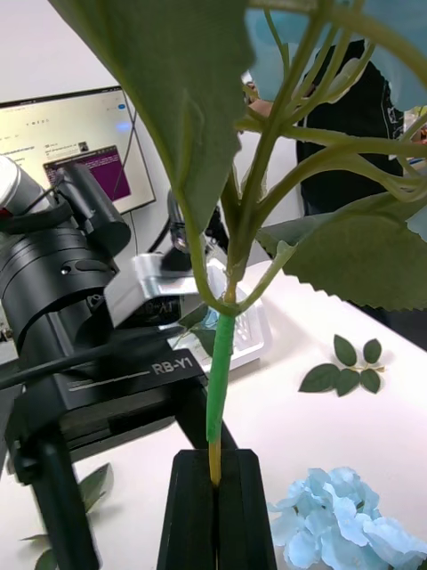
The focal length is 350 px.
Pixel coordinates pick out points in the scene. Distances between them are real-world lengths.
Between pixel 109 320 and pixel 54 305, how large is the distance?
0.037 m

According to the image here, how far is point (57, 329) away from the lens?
201 mm

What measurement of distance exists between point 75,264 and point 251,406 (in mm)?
433

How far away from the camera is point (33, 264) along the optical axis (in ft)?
0.754

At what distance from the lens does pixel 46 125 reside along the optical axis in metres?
1.627

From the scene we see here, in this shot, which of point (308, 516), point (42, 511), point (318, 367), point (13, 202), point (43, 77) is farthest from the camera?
point (43, 77)

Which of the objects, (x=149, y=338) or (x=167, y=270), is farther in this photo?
(x=149, y=338)

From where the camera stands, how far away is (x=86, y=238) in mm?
266

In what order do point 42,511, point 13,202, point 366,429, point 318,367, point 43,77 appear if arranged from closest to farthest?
point 42,511
point 13,202
point 366,429
point 318,367
point 43,77

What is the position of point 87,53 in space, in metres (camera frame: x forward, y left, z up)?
(1.721, 0.604, 1.156)

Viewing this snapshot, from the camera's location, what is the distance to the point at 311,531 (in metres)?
0.304

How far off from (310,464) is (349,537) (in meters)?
0.196

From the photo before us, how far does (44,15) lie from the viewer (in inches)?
63.41

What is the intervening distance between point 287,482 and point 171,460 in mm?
174

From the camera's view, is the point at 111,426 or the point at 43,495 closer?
the point at 43,495

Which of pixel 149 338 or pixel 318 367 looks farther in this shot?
pixel 318 367

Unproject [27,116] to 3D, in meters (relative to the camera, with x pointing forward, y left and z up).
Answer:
(1.582, 0.831, 0.777)

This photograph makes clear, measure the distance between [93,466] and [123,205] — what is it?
1556 mm

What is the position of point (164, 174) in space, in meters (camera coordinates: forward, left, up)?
(2.077, 0.266, 0.666)

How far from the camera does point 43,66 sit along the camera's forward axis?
1.662 meters

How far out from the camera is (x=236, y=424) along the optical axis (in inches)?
21.64

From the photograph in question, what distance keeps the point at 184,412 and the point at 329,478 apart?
21.1 centimetres

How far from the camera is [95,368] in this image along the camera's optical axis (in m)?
0.188
